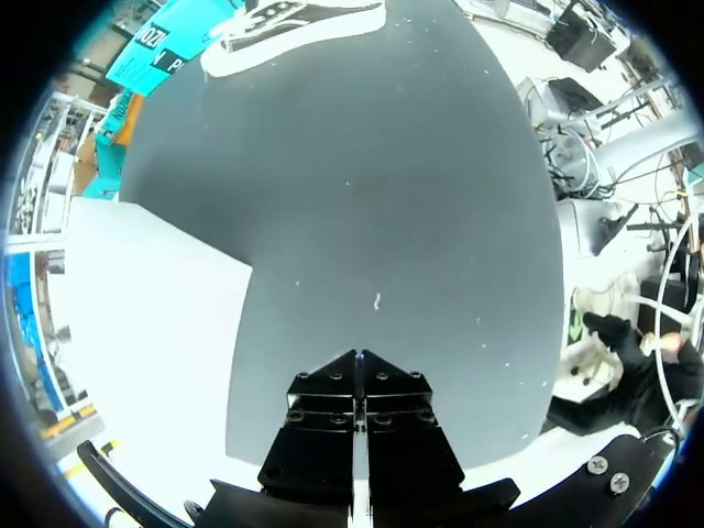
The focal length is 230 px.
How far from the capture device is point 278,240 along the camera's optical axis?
208 millimetres

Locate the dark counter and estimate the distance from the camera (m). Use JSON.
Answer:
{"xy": [419, 220], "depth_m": 0.193}

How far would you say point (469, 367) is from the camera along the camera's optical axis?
0.198 meters

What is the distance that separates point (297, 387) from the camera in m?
0.084

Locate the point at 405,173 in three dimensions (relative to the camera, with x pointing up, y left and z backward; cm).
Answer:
(8.8, -3.8, -19.0)

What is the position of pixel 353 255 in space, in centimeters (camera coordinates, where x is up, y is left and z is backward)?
(1.5, 0.8, -20.1)

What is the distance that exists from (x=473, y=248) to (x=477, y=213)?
0.032 metres

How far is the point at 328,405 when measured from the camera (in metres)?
0.078

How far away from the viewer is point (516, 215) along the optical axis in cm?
18.2

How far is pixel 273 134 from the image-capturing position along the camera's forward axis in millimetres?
201

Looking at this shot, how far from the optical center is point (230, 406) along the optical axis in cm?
23.3

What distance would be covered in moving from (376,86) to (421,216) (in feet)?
0.494

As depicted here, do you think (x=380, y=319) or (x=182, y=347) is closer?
(x=380, y=319)

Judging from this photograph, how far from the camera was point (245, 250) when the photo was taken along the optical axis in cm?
21.3

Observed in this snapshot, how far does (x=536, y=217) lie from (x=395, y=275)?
0.515 ft

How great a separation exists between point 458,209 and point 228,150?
255 millimetres

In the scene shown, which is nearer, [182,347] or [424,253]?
[424,253]
